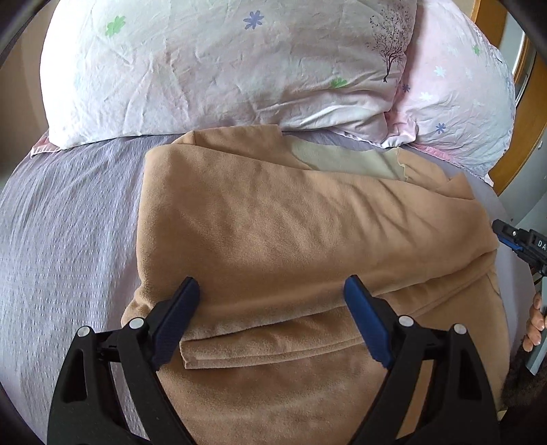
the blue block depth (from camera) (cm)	Not in the image.
the pale green panel distance from lens (cm)	22.4
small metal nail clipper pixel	No small metal nail clipper visible.
tan fleece garment position in the image	(274, 232)
